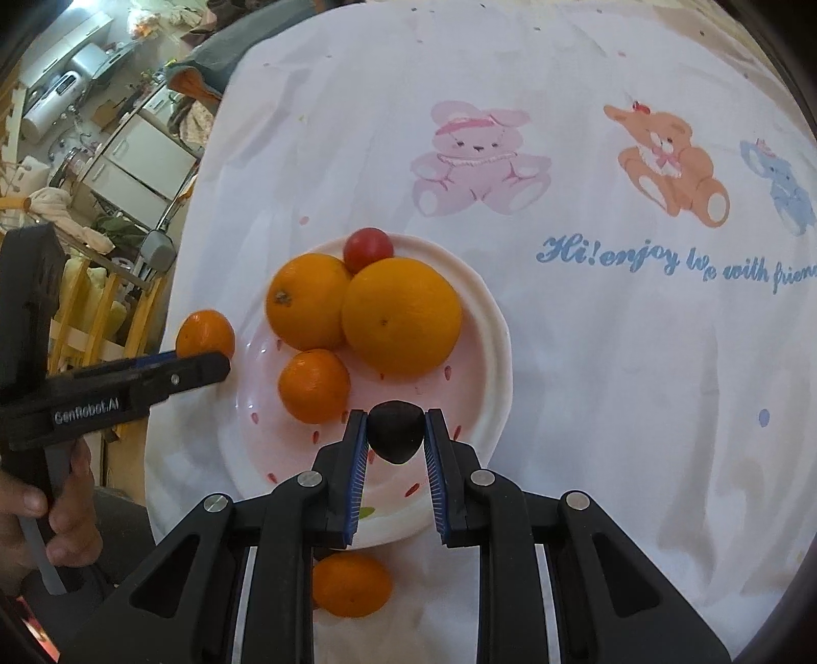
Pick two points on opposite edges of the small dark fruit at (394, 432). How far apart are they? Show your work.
Real size ~ 2.4 cm
Edges: (389, 462), (401, 401)
Apparent size = sqrt((401 - 389)**2 + (462 - 401)**2) = 62 px
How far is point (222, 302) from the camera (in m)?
0.254
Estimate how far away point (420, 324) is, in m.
0.146
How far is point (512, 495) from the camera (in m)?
0.069
